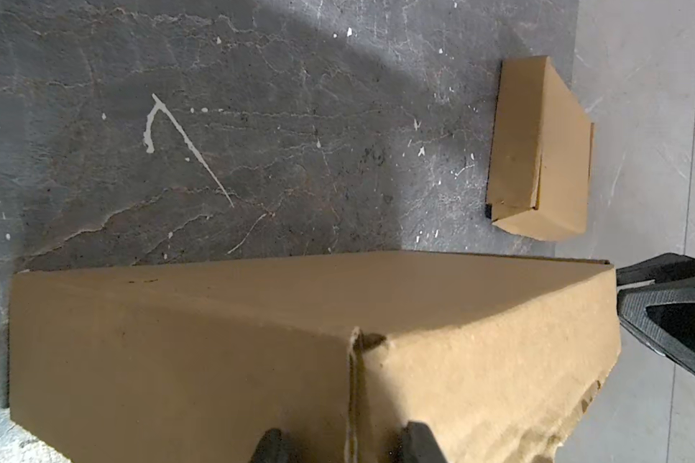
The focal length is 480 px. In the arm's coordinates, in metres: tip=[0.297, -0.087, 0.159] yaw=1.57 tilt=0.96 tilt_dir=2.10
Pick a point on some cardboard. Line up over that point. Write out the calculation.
Cardboard: at (161, 359)
Where the gripper would land: (37, 310)
Error right in the picture ≈ -0.008 m, ignoring height (the point only appears right of the landing spot because of the viewpoint)
Error up in the picture ≈ 0.009 m, ignoring height (the point only appears below the landing spot because of the viewpoint)
Picture right, in the arm's axes = (cos(yaw), sin(yaw)) = (cos(1.57), sin(1.57)) = (0.001, 1.000)
Picture up, in the arm's axes = (-sin(yaw), cos(yaw)) = (-1.000, 0.001)
Move = error right × picture right + error up × picture up = -0.008 × (0.001, 1.000) + 0.009 × (-1.000, 0.001) = (-0.009, -0.008) m
New position = tip + move = (0.297, -0.087) + (-0.009, -0.008) = (0.288, -0.095) m
Distance to move = √((-0.009)² + (-0.008)²) = 0.012 m
Lined up to begin with (within 0.02 m)? 0.012 < 0.02, so yes
